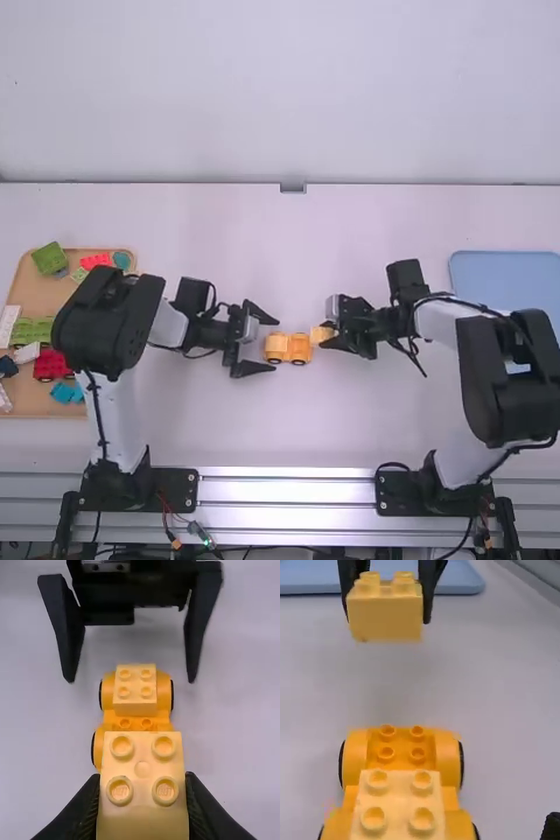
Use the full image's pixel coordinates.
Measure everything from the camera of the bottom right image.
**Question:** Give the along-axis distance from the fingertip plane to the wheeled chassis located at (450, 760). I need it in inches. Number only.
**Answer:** 1.6

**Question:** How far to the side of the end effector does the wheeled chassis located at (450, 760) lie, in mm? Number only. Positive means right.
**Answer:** 19

